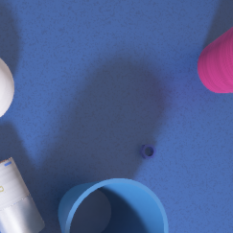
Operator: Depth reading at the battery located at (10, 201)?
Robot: 267 millimeters.
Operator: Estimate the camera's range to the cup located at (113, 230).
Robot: 305 millimeters.
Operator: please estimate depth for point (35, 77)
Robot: 315 millimeters.
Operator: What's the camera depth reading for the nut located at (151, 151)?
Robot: 340 millimeters.
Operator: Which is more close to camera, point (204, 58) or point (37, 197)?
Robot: Point (37, 197).
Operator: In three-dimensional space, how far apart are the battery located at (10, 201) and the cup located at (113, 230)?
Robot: 92 millimeters.
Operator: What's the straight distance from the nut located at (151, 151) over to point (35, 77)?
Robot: 123 millimeters.
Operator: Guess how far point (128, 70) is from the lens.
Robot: 343 millimeters.
